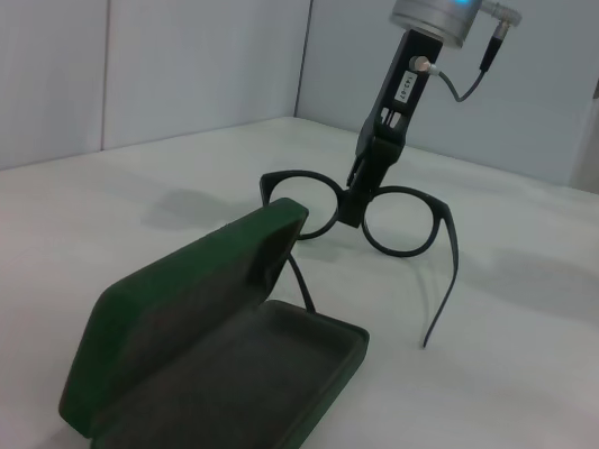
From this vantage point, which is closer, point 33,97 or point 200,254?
point 200,254

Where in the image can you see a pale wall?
(185, 45)

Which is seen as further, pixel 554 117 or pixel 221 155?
pixel 554 117

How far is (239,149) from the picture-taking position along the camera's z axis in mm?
772

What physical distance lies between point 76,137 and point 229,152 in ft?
0.58

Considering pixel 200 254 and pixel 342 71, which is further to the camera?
pixel 342 71

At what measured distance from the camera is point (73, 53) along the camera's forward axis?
0.60m

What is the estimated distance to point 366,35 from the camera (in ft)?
3.02

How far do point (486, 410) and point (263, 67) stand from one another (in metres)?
0.63

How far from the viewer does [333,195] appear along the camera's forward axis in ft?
2.17

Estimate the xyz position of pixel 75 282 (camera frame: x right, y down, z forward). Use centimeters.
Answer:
(-13.5, 3.5, 41.7)

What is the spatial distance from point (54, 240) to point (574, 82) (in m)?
0.63

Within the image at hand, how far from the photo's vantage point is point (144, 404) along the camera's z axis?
11.49 inches

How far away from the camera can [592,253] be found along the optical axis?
61.7 cm

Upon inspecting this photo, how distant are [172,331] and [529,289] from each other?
318 millimetres

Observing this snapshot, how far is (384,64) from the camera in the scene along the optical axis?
91.7 cm

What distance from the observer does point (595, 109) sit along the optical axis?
830mm

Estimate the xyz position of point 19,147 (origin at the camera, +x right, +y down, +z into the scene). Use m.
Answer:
(-0.232, -0.064, 0.578)
